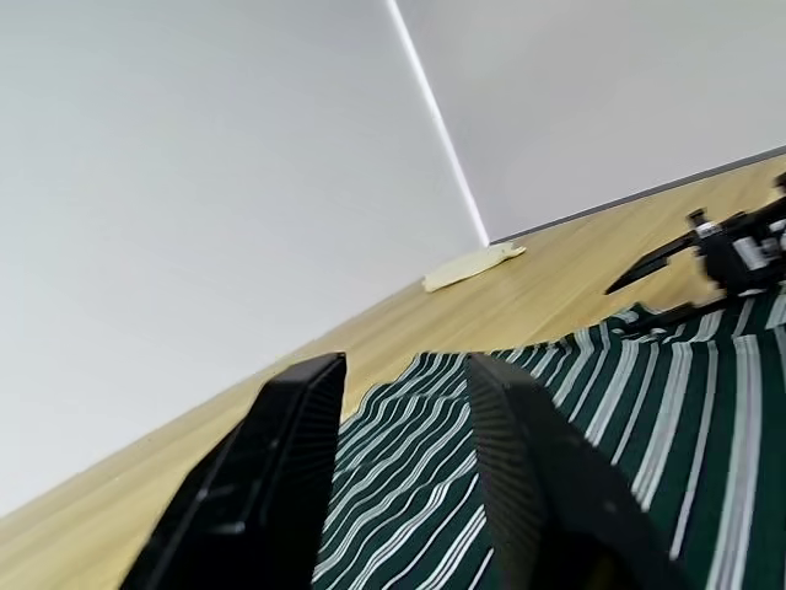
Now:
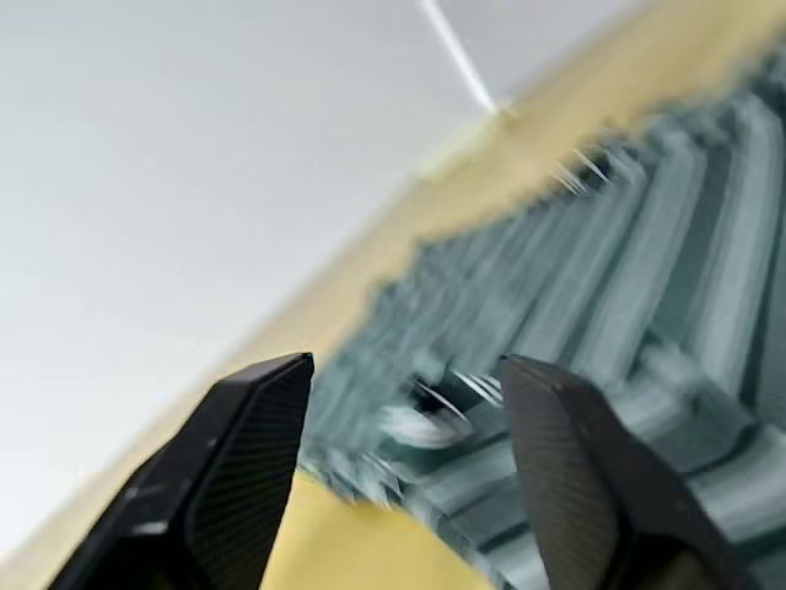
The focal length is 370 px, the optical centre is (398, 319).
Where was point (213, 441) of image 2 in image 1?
on the gripper
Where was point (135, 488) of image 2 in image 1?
on the gripper
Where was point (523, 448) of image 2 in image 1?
on the gripper
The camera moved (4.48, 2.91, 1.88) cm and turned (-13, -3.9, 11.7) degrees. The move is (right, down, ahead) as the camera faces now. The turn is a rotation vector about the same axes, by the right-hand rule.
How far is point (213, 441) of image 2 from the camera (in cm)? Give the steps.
In image 1: it moves with the camera, so can't triangulate
Depth by eye: about 6.0 cm
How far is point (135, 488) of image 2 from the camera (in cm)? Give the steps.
In image 1: it moves with the camera, so can't triangulate
Depth by eye: about 5.4 cm
